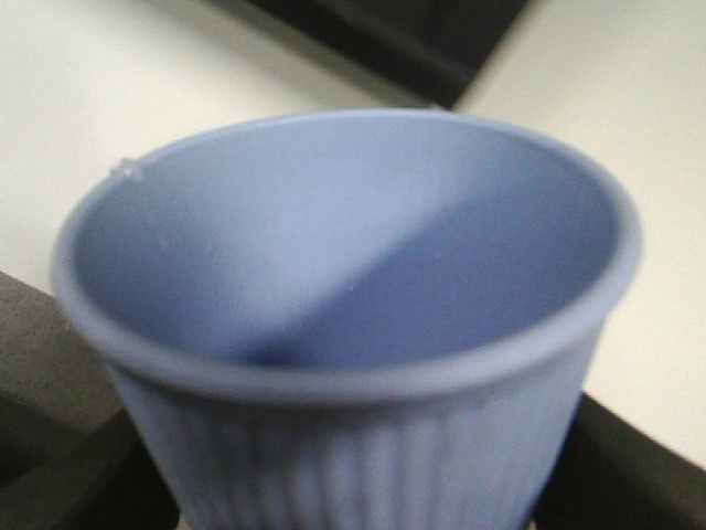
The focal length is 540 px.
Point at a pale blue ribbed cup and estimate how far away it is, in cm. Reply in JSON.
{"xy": [342, 309], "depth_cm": 13.5}
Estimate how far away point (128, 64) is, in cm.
36.2
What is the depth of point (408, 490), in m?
0.06
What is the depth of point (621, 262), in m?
0.07
